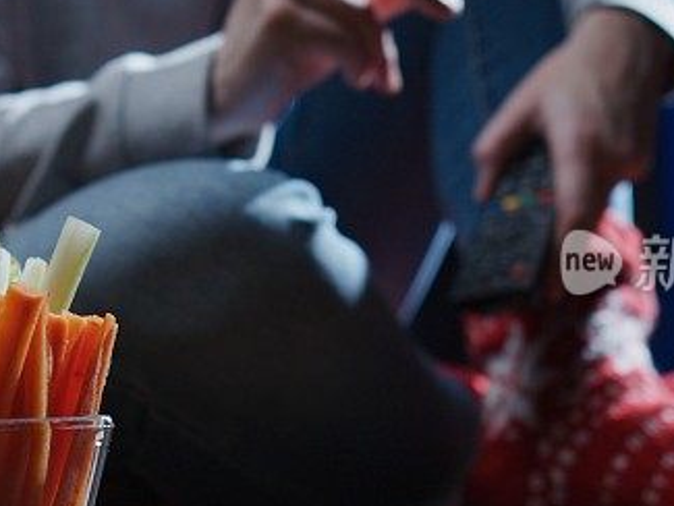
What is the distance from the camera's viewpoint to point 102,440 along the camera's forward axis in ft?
1.43

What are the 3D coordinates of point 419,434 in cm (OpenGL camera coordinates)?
(5, -10, -82)

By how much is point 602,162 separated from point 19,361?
43cm

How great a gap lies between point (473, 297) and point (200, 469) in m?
0.18

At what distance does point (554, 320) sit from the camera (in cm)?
88

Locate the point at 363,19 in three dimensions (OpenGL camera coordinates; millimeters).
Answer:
(13, 118, -722)

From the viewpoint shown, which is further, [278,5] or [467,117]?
[467,117]

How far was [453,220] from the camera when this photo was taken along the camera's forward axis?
37.8 inches

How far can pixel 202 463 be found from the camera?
773 mm

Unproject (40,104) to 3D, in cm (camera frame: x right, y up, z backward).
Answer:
(-16, 8, -77)

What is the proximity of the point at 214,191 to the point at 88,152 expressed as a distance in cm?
9

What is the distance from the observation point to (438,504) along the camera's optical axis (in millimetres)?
879

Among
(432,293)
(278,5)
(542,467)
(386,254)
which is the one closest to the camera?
(278,5)

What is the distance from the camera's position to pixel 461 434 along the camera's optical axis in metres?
0.86

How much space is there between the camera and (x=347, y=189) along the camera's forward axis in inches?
38.4

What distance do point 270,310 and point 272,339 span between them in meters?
0.02

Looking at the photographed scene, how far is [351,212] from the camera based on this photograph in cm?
98

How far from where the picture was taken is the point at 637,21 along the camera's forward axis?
81 centimetres

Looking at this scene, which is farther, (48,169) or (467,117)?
(467,117)

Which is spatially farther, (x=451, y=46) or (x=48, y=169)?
(x=451, y=46)

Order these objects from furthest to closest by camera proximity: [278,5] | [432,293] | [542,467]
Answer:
[432,293] → [542,467] → [278,5]

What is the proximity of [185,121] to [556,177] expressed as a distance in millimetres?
200

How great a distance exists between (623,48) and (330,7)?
0.18 meters
